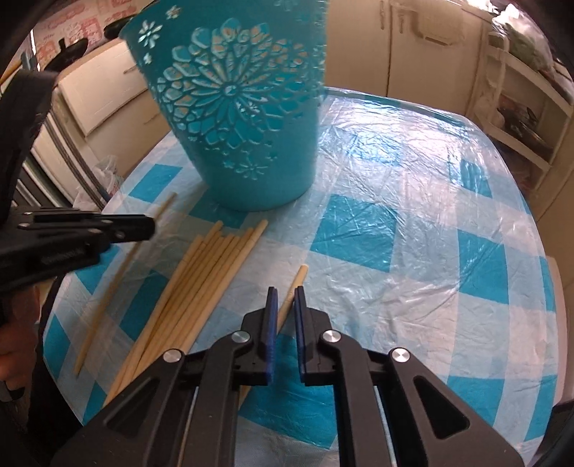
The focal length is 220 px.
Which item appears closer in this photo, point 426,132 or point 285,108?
point 285,108

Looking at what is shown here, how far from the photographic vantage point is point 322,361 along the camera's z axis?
0.070 meters

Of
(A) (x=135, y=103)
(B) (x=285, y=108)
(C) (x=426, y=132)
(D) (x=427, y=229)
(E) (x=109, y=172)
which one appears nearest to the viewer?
(B) (x=285, y=108)

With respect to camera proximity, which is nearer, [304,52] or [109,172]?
[304,52]

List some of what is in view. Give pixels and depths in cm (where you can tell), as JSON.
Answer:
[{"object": "single chopstick", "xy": [292, 291]}, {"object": "teal cut-out holder", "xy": [237, 108], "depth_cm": 9.5}, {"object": "table", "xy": [413, 252], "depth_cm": 13.6}]

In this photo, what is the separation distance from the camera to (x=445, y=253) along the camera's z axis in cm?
13.1

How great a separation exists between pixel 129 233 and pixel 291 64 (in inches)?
5.82

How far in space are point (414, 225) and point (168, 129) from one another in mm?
1384

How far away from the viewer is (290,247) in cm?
15.1

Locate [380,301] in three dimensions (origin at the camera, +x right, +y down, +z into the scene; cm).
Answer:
(5.6, 3.7, 12.2)

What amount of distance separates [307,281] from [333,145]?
0.483 feet

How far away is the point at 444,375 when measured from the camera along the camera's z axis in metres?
0.086

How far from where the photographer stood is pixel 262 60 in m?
0.075

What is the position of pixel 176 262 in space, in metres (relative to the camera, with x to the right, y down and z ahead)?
(-0.085, 0.017, 0.154)

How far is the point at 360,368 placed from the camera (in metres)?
0.061

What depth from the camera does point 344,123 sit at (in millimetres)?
230

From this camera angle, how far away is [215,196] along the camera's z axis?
17.1cm

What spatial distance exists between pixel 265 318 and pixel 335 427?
0.074 meters
